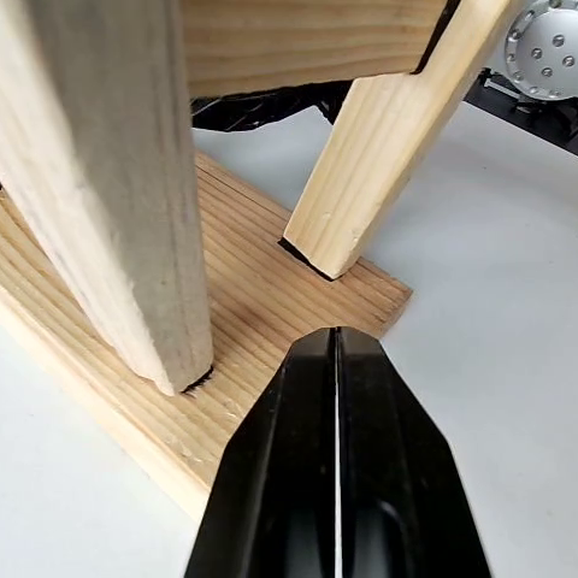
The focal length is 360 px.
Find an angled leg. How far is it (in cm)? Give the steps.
Location: (394, 114)
Endpoints: (350, 90), (430, 143)
Size in pixels = sqrt((430 - 350)^2 + (143 - 90)^2) = 96 px
Actual size: about 3.8 cm
Distance from the camera = focal length * actual size / size in pixels = 360 * 3.8 / 96 = 14.2 cm
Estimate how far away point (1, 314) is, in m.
0.148
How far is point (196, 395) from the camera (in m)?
0.131
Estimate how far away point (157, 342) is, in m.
0.102
